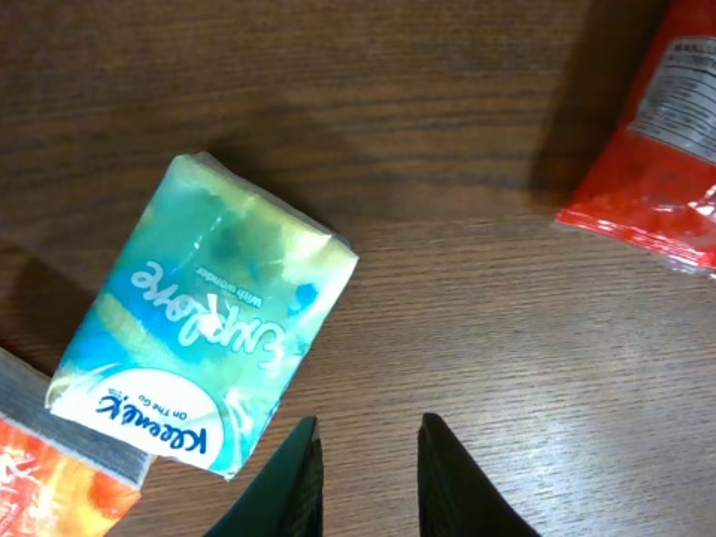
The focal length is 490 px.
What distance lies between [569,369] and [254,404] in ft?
0.378

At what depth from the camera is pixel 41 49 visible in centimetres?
13.0

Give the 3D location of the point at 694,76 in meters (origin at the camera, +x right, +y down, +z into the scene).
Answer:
(0.097, -0.055, 0.135)

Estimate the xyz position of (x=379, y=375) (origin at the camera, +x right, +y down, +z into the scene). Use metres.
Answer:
(0.007, 0.036, 0.164)

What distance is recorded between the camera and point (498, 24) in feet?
0.486

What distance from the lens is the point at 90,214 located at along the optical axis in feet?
0.457

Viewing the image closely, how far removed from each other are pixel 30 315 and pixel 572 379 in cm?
18.0

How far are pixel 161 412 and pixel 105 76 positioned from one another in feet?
0.300

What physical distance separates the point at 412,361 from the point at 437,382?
0.013m

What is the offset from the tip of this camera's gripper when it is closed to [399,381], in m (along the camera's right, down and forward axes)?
(0.012, 0.005, 0.070)

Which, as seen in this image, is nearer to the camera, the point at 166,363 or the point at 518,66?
the point at 166,363

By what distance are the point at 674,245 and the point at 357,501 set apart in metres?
0.138

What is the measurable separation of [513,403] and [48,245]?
0.159m

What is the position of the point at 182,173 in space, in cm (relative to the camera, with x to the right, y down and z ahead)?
(-4.2, -2.3, 11.7)

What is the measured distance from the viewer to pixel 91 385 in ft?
0.400

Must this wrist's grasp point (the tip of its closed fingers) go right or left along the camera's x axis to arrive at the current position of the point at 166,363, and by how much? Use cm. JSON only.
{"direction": "left", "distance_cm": 5.1}

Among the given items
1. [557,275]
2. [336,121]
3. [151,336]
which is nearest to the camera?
[151,336]

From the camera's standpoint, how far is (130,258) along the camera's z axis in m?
0.118

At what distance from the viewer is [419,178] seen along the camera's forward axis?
15.3 cm

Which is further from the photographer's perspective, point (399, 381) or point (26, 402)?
point (399, 381)

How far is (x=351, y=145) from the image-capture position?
0.485ft

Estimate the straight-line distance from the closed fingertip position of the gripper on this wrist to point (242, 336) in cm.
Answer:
4.8

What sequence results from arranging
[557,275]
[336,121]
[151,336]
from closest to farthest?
1. [151,336]
2. [336,121]
3. [557,275]

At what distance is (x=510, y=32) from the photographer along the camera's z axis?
0.149m

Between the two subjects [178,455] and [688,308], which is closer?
[178,455]

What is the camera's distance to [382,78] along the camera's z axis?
14.5cm

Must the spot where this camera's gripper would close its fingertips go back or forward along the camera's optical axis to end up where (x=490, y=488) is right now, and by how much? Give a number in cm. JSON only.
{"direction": "back", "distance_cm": 3.0}
